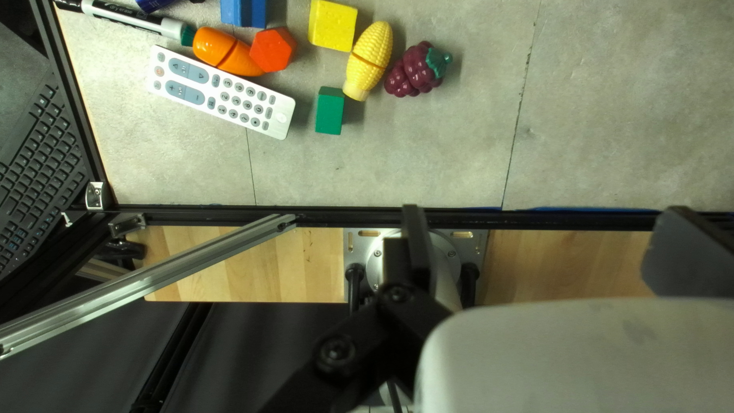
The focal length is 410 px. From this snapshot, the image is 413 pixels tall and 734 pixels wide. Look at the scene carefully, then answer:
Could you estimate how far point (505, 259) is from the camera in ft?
1.811

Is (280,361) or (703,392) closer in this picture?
(703,392)

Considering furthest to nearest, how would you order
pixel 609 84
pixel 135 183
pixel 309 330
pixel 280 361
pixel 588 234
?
pixel 309 330 → pixel 280 361 → pixel 588 234 → pixel 135 183 → pixel 609 84

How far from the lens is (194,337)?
106.9 cm

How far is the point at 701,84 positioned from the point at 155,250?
0.677 metres

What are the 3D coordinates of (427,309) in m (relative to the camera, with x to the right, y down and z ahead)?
(0.015, 0.025, 0.100)

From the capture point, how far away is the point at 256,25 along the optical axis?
0.384 m

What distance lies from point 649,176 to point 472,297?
260mm

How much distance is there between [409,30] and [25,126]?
22.88 inches

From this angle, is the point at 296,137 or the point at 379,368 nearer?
the point at 379,368

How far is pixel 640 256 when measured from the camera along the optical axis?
1.808 feet

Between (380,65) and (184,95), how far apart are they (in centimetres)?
20.5

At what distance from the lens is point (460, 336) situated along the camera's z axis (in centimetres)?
7.6

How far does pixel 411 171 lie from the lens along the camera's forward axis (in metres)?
0.488

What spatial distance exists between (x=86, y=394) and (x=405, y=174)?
91.8 centimetres

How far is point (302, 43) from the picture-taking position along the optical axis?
0.420m

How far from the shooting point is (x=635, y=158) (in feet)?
1.573

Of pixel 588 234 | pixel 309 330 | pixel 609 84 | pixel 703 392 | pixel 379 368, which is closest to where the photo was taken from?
pixel 703 392

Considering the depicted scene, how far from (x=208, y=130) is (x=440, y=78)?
26.4cm

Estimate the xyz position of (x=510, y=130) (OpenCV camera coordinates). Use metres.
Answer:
(0.164, -0.087, 0.463)

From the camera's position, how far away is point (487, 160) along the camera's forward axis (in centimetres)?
48.1

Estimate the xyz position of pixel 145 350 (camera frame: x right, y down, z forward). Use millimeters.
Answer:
(-552, 359, 1020)

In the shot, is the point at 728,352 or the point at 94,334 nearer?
the point at 728,352
